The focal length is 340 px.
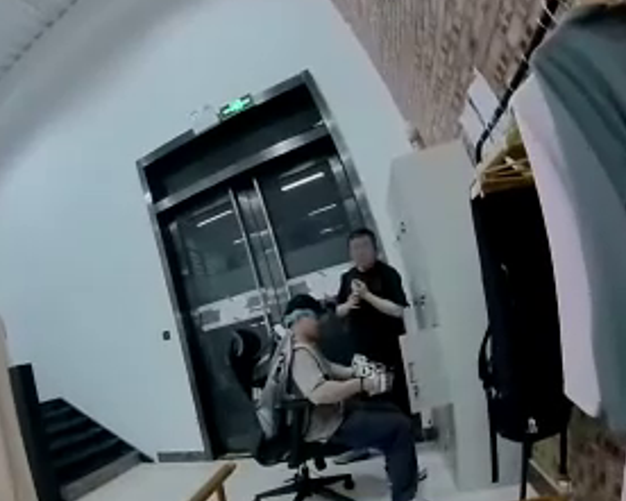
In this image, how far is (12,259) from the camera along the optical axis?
333.8 cm

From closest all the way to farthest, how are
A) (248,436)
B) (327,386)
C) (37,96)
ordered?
1. (327,386)
2. (248,436)
3. (37,96)

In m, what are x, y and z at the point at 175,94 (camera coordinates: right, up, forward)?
(-1.266, 1.701, 3.477)

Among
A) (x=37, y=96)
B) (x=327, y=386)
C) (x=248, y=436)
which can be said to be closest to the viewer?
(x=327, y=386)

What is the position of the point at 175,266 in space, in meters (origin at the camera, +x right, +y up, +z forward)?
(-1.328, -0.115, 3.307)

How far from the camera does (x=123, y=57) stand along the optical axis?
11.853 feet

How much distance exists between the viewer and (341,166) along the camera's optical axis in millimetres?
3401

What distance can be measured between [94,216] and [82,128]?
1.161 meters

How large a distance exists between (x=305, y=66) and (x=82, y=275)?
10.213 feet

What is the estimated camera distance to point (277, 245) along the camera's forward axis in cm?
334.0

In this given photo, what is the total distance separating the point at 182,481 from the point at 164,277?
6.454 ft

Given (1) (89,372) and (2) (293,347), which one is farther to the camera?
(1) (89,372)

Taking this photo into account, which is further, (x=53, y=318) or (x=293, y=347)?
(x=53, y=318)

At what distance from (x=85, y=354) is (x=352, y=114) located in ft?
11.845

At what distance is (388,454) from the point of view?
1.659 metres

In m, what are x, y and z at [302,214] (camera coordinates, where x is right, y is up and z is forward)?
(-0.088, 0.330, 3.379)

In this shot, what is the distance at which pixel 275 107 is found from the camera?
11.393 feet

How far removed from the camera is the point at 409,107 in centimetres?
287.1

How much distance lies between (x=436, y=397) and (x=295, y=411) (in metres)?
0.822

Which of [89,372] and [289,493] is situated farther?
[89,372]

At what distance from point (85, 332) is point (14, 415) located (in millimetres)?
1422

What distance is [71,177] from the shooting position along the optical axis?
344.9cm

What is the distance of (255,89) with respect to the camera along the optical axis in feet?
11.163
